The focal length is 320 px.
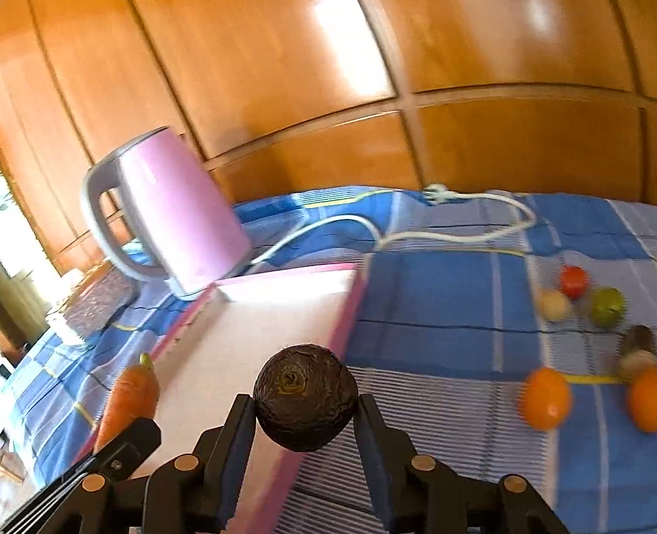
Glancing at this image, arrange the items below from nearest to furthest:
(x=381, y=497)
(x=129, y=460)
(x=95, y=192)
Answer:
(x=381, y=497), (x=129, y=460), (x=95, y=192)

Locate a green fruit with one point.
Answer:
(608, 305)

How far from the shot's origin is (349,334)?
0.265 metres

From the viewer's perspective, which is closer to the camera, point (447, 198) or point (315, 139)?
point (447, 198)

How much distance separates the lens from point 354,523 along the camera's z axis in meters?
0.127

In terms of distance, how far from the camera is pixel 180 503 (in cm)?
5.2

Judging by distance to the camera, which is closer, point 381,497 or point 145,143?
point 381,497

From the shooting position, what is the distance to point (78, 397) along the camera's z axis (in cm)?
29.7

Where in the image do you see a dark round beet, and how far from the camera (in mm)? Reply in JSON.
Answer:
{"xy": [306, 396], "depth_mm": 107}

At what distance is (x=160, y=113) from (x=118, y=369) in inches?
19.43

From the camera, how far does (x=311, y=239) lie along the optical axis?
45.0 centimetres

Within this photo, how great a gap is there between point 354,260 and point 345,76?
28.4cm

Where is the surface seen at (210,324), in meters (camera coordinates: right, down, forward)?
(-0.136, 0.064, 0.343)

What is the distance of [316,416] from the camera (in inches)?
4.07

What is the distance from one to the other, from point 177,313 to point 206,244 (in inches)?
4.29

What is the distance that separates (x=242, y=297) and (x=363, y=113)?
0.320m

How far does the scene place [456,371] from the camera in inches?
7.97

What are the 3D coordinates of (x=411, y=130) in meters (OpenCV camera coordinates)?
(0.124, -0.204, 0.431)

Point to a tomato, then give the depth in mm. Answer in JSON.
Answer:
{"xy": [574, 281], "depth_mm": 214}

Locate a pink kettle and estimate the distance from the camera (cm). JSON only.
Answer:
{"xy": [171, 215], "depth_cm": 37.1}

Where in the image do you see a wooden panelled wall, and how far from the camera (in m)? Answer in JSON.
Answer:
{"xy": [362, 86], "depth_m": 0.410}

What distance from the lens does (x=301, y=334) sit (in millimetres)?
279
